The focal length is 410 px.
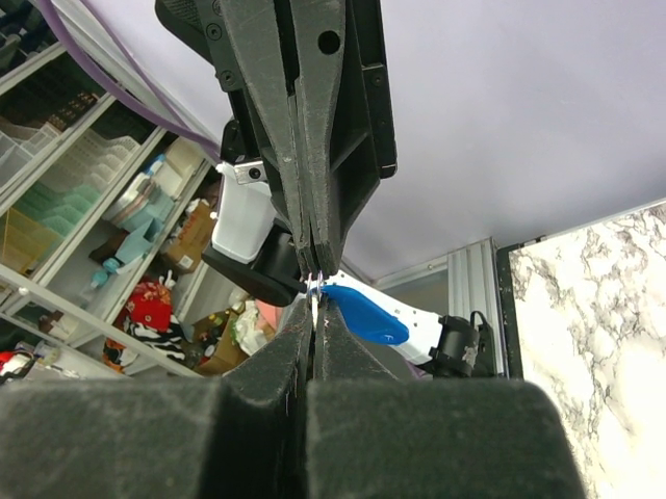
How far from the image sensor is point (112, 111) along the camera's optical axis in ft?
7.734

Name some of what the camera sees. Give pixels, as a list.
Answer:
- thin silver keyring [314,288]
- bright-blue keys [364,317]

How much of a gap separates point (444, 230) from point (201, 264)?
1.866m

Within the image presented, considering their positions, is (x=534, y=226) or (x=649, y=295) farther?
(x=534, y=226)

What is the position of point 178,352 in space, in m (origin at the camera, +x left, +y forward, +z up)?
(0.789, 2.039, -0.508)

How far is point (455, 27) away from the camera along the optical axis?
1.734 feet

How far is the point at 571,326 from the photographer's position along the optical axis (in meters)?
0.593

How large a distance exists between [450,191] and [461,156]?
0.077m

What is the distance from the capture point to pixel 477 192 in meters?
0.725

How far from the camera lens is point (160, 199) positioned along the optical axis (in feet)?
7.375

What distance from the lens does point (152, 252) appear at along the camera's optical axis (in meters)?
2.112

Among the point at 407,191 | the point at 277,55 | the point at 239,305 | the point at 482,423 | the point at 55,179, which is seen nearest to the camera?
the point at 482,423

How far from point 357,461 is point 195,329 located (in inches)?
99.26

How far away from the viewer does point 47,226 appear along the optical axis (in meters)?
1.823

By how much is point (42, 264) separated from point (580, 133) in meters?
1.994

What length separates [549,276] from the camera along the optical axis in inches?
26.25

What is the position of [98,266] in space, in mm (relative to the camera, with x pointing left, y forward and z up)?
(1300, 2219, -82)

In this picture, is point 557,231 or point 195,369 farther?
point 195,369
